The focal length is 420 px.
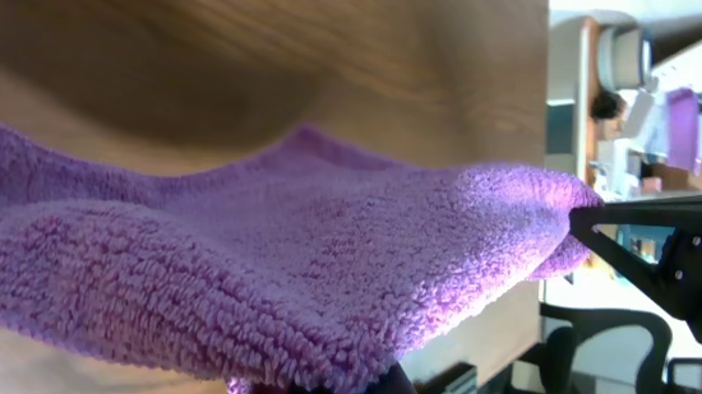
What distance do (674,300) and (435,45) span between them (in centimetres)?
44.1

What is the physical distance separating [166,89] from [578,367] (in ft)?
6.488

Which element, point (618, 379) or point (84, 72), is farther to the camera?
point (618, 379)

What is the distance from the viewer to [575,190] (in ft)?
0.862

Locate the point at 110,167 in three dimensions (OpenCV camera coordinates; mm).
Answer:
(-144, -18, 246)

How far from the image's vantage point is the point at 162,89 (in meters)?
0.298

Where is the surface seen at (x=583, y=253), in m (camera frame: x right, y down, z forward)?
(0.152, 0.037, 0.269)

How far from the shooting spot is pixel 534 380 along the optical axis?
66.54 inches

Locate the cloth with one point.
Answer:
(257, 267)

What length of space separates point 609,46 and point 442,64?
0.879 m

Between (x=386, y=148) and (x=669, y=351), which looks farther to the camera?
(x=669, y=351)

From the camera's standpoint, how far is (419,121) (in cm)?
54.9

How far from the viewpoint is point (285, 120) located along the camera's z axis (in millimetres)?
383

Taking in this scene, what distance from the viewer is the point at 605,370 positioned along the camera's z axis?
171.4 centimetres

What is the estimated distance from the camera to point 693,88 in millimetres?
1608

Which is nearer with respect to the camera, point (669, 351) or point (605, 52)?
point (605, 52)

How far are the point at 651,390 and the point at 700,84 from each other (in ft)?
3.912

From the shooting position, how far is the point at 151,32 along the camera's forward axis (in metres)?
0.290
